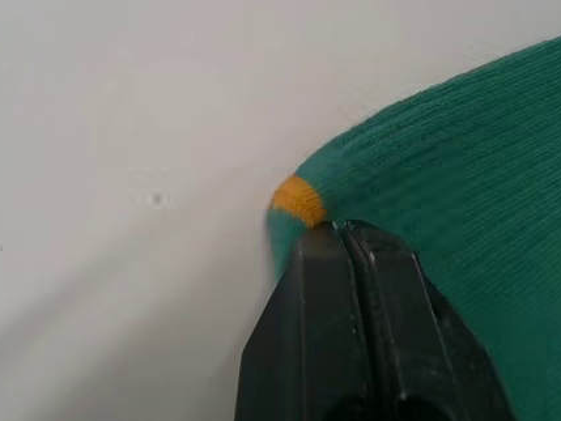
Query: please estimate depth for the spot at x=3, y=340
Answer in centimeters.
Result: 10.3 cm
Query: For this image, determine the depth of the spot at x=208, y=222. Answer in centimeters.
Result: 11.2 cm
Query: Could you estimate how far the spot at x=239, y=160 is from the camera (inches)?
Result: 4.7 in
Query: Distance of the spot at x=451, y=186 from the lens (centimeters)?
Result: 10.6 cm
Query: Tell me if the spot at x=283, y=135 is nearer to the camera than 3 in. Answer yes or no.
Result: No
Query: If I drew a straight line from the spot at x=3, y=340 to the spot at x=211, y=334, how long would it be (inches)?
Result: 1.6 in
